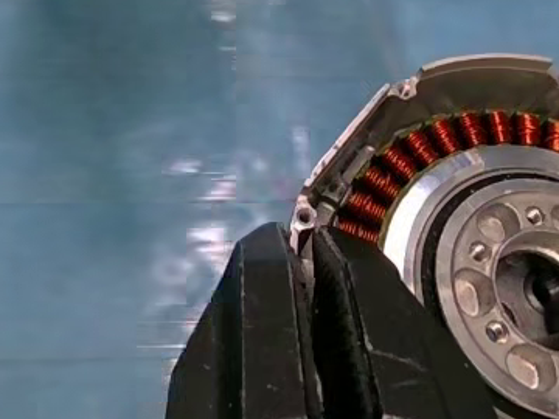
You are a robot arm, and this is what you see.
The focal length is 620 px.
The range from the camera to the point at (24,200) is 0.150m.
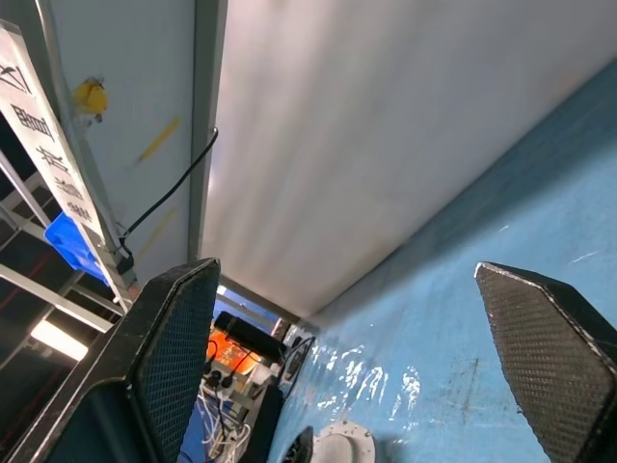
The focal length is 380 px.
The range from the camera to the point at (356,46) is 0.543m.
